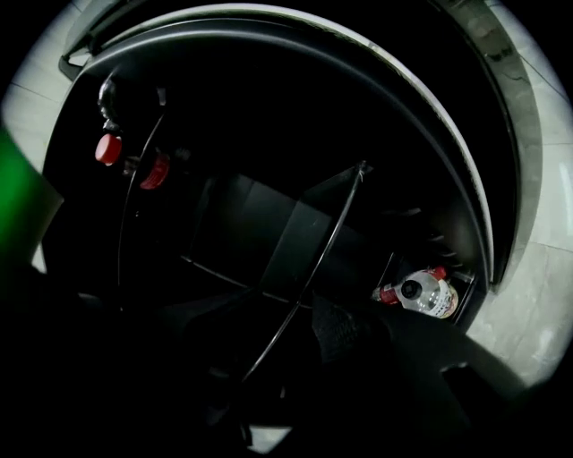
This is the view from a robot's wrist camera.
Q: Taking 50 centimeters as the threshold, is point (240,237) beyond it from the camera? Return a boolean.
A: False
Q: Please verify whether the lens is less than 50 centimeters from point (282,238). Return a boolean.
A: True
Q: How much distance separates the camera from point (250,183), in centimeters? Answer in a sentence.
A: Point (250,183) sits 33.0 centimeters from the camera.
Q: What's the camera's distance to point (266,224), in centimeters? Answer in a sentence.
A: In this image, the depth of point (266,224) is roughly 34.7 centimeters.
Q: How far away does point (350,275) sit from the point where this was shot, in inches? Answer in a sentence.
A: In this image, the depth of point (350,275) is roughly 15.2 inches.
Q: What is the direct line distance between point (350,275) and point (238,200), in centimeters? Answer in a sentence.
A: The Euclidean distance from point (350,275) to point (238,200) measures 39.6 centimeters.
